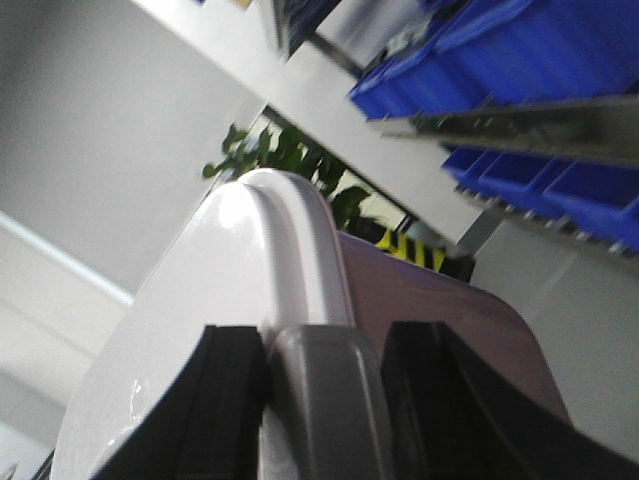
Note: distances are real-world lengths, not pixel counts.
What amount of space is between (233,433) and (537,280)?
1858mm

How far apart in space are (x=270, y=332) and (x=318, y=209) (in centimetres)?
6.1

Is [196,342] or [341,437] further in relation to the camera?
[196,342]

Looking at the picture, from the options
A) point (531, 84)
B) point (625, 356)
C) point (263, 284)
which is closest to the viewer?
point (263, 284)

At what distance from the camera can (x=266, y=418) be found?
0.374 feet

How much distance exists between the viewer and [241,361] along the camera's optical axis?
3.95 inches

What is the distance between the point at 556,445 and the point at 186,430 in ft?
0.185

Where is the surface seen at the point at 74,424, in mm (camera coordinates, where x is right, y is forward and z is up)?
(-153, 312, -126)

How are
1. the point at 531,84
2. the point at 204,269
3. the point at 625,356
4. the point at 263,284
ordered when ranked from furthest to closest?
the point at 625,356
the point at 531,84
the point at 204,269
the point at 263,284

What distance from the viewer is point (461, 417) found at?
85mm

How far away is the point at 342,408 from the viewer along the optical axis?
0.346 ft

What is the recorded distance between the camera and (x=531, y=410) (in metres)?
0.082

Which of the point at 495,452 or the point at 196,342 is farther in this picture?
the point at 196,342

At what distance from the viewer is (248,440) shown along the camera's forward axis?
0.274ft

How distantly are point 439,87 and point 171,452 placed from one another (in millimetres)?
1115

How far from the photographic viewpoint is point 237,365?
0.324 feet

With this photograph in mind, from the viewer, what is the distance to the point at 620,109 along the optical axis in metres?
0.671

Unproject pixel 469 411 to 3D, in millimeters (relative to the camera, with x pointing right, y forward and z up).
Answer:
(26, 86, -33)

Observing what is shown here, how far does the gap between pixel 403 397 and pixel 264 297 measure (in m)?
0.076

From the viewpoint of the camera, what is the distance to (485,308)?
13.56 inches

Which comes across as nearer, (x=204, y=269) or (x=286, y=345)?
(x=286, y=345)

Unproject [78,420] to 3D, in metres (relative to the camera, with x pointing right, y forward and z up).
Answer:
(-0.147, 0.305, -0.121)
